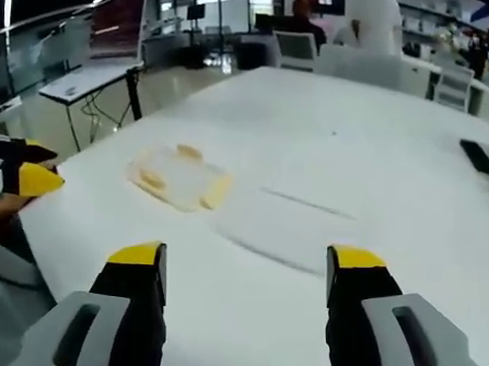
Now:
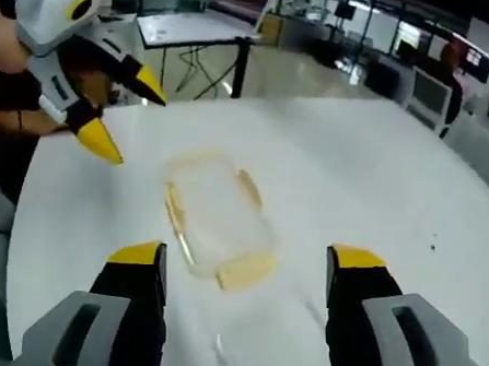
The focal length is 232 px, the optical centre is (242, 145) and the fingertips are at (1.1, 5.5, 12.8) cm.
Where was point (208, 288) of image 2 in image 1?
[198, 214]
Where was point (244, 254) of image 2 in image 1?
[209, 184]
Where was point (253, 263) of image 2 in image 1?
[217, 185]
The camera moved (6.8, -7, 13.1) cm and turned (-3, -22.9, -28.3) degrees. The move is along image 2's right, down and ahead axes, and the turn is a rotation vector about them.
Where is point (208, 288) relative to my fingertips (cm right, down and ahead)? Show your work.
Match in image 1: (198, 214)
Lens distortion: too large to triangulate
Depth ≈ 19.6 cm
Right of the camera ≈ -3.4 cm
Down from the camera ≈ 14.2 cm
From the fingertips = (right, down, depth) − fingertips = (-3.4, 14.2, 19.6) − (1.1, 5.5, 12.8) = (-4.5, 8.7, 6.8) cm
Would the fingertips close on that exact spot? no
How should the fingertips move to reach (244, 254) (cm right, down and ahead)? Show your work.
Match in image 1: (209, 184)
Lens distortion: too large to triangulate
Depth ≈ 23.6 cm
Right of the camera ≈ 0.2 cm
Down from the camera ≈ 12.0 cm
From the fingertips = (right, down, depth) − fingertips = (0.2, 12.0, 23.6) − (1.1, 5.5, 12.8) = (-0.9, 6.5, 10.8) cm
Would the fingertips close on that exact spot? no
